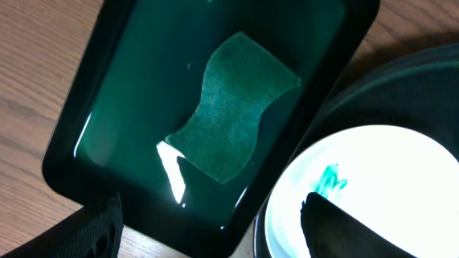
<question>If the gripper were to line up with the white plate @ (397,181), would it shift left or right?</question>
<answer>right</answer>
<question>If the gripper were to line up with the green tray @ (174,10), would it shift left or right?</question>
<answer>left</answer>
<question>If the gripper were to line up with the sponge @ (248,78), would it shift left or right?</question>
<answer>right</answer>
<question>Along the gripper's pointing direction, would the green tray @ (174,10) lie beyond a 80mm advance?</question>
<answer>yes</answer>
<question>Need depth of the sponge @ (248,78) from the camera. In mm, please. Number only.</question>
<answer>233</answer>
<question>Looking through the gripper camera, what's the vertical distance between the gripper's aim line and the green tray @ (174,10) (mm)?</question>
<answer>53 up</answer>
<question>How far past the fingertips, in the pointing direction, is the white plate @ (397,181) (mm)? Number only.</question>
<answer>126</answer>
